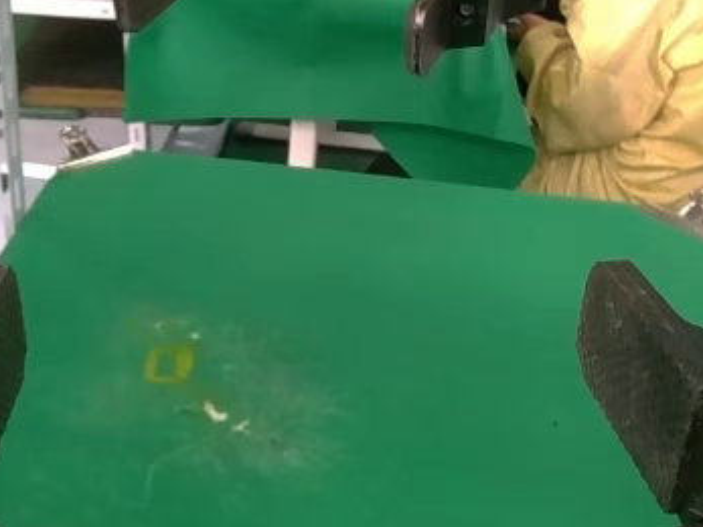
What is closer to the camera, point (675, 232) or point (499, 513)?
point (499, 513)

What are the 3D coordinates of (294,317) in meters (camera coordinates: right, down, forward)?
(-0.044, 0.040, 0.661)

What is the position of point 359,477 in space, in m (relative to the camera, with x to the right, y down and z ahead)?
(0.003, 0.129, 0.542)

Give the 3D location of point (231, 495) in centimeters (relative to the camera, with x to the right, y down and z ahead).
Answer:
(-7.1, 13.5, 51.5)

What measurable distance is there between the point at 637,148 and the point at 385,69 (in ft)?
1.460

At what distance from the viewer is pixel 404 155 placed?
1.670 m

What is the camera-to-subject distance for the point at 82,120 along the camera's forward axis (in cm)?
195.0

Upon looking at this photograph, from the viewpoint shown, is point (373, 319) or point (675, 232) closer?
point (373, 319)

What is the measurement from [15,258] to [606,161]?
116.3cm

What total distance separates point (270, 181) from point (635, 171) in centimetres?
93.9

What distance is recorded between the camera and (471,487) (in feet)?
1.803

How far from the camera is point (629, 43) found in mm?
1471

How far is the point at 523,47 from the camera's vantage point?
5.380 ft

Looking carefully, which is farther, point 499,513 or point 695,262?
point 695,262

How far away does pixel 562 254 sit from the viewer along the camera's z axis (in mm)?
778

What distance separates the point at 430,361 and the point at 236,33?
39.54 inches

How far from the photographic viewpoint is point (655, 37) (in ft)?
4.839

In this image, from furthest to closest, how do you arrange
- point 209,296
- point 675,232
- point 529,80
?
point 529,80, point 675,232, point 209,296

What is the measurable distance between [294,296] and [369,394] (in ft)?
0.378

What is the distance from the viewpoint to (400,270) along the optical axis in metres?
0.729

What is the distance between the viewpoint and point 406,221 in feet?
2.605

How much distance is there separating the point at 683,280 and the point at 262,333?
0.363 meters

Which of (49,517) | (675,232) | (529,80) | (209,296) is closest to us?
(49,517)
